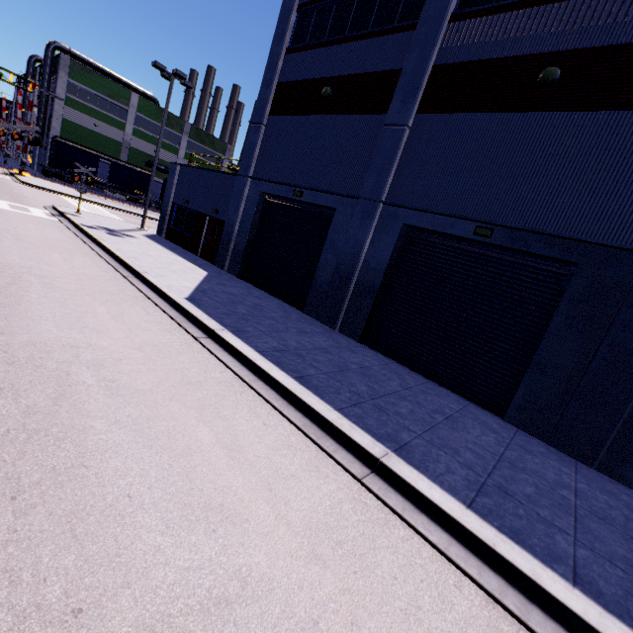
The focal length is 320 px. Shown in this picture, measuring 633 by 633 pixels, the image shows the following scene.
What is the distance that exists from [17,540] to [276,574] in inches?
86.7

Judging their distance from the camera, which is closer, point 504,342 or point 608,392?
point 608,392

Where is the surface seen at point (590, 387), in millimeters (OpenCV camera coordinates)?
(6365, 1640, 7340)

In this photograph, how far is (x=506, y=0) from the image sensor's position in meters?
9.12

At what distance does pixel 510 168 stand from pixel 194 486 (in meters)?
10.4

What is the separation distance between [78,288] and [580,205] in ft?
42.5

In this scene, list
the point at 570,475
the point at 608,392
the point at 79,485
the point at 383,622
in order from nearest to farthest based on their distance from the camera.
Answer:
the point at 383,622 → the point at 79,485 → the point at 570,475 → the point at 608,392

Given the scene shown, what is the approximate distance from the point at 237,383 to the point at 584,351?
8.11m

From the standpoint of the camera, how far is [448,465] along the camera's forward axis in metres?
5.38

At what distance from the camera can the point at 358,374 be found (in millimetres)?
8242

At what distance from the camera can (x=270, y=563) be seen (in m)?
3.09

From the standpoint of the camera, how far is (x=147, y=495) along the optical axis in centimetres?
336

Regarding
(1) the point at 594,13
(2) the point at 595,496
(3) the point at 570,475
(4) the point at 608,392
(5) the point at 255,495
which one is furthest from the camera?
(1) the point at 594,13

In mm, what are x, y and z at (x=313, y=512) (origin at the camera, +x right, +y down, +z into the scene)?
(-42, 2384, 3844)

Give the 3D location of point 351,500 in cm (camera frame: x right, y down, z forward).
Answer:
(47, 247, 424)

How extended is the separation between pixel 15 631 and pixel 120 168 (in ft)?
174

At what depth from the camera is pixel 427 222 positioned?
1017 centimetres

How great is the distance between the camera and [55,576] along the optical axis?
2.46 meters

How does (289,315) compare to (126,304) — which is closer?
(126,304)

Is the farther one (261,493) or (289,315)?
(289,315)

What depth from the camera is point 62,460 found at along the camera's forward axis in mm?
3428

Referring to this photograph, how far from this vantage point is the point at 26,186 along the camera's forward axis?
2678 cm

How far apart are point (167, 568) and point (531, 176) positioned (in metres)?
10.8
